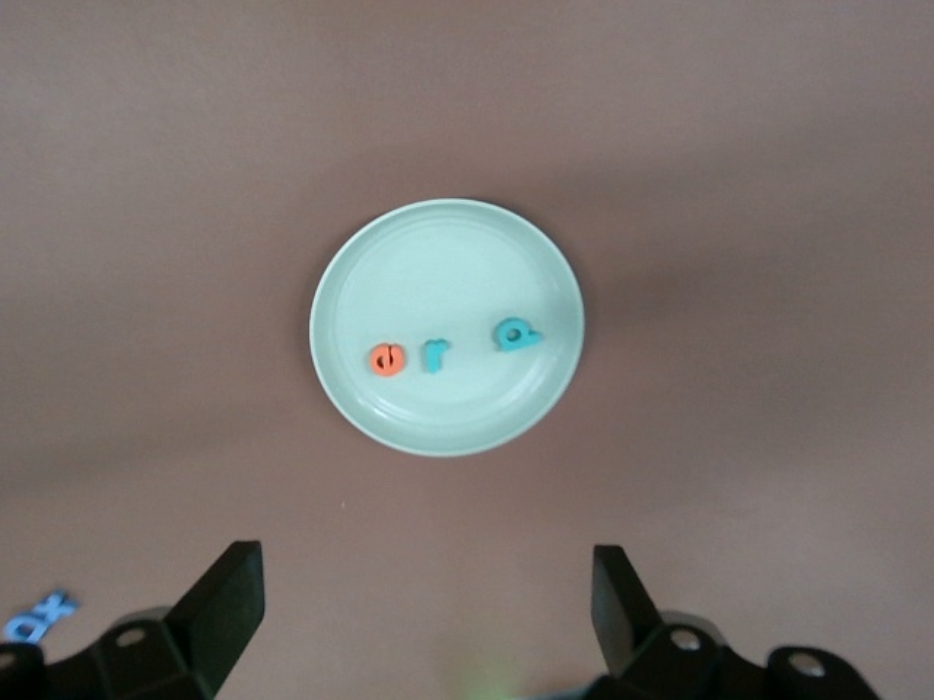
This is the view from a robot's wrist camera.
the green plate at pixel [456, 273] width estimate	200 mm
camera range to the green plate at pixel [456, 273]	415 mm
